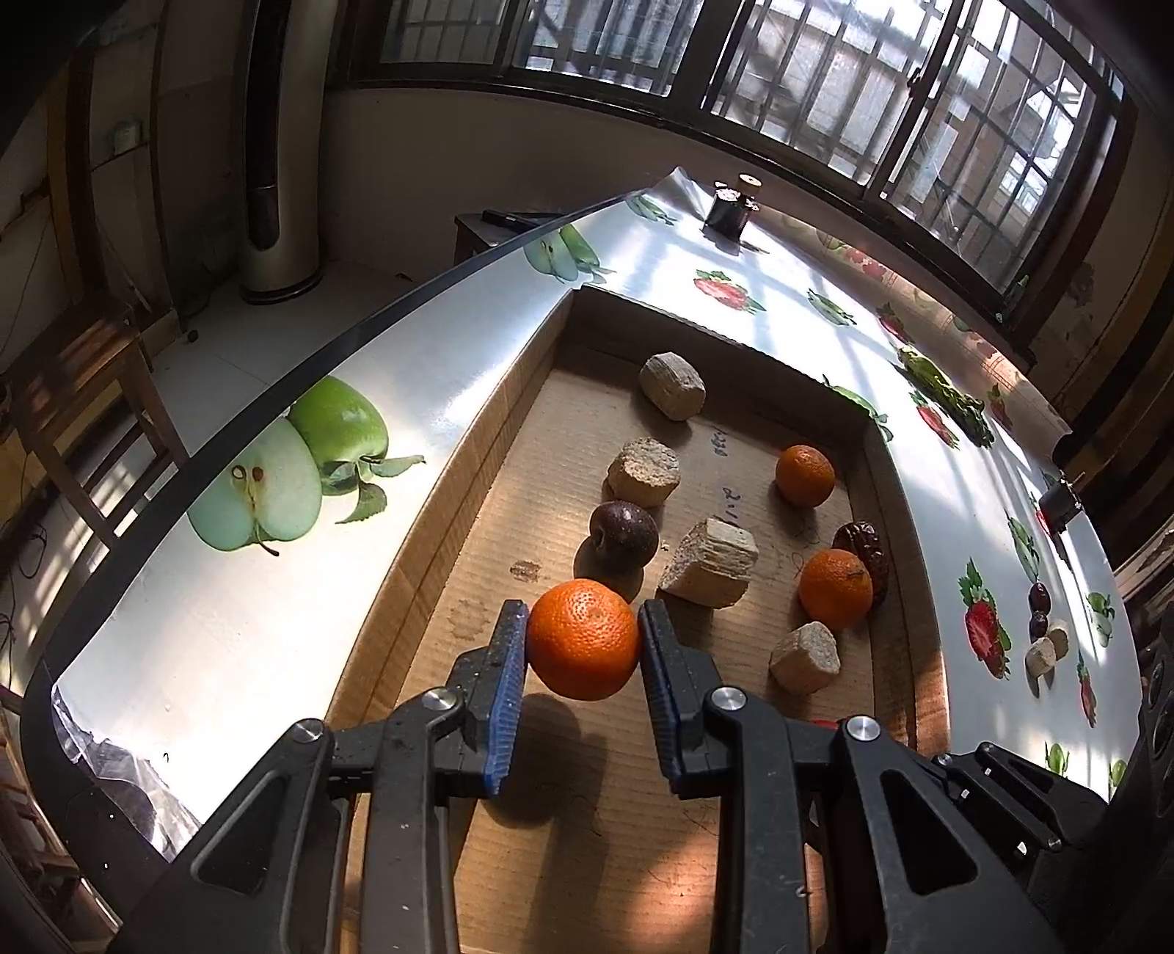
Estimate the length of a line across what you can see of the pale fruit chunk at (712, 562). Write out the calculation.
Physical span ≈ 3.0 cm
Opposite edges: (696, 602), (728, 523)
Span in the image = √((728 - 696)² + (602 - 523)²) = 85 px
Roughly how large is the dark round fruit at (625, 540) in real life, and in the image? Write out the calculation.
Physical span ≈ 2.6 cm
Opposite edges: (615, 500), (633, 569)
Span in the image = √((633 - 615)² + (569 - 500)²) = 71 px
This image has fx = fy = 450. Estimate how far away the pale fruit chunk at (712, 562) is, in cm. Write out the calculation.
Distance from the camera = focal length × physical span / span in the image = 450 × 3.0 / 85 = 15.9 cm
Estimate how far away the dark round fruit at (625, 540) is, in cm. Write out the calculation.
Distance from the camera = focal length × physical span / span in the image = 450 × 2.6 / 71 = 16.5 cm
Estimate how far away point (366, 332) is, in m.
0.19
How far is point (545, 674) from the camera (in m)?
0.11
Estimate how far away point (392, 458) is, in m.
0.17
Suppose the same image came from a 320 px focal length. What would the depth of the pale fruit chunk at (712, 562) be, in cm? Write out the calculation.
Distance from the camera = focal length × physical span / span in the image = 320 × 3.0 / 85 = 11.3 cm
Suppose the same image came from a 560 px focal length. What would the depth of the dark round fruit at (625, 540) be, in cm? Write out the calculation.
Distance from the camera = focal length × physical span / span in the image = 560 × 2.6 / 71 = 20.5 cm
